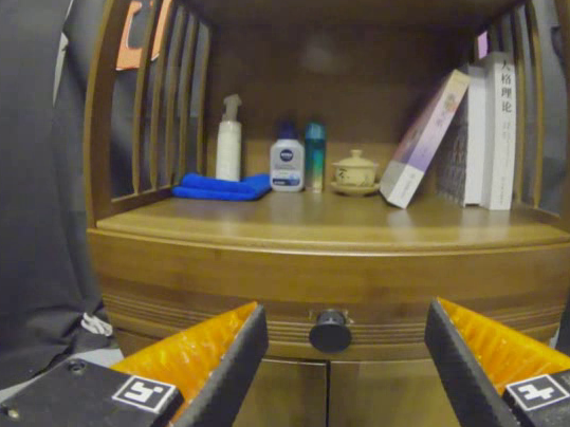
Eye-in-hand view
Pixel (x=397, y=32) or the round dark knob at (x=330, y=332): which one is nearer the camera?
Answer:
the round dark knob at (x=330, y=332)
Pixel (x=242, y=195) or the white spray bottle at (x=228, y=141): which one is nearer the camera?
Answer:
pixel (x=242, y=195)
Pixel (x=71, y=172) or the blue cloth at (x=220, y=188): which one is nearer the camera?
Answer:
the blue cloth at (x=220, y=188)
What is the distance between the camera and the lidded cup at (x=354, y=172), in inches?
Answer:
approx. 21.6 inches
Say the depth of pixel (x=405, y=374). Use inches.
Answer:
approx. 12.6 inches
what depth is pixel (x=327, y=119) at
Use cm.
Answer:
approx. 61.6 centimetres
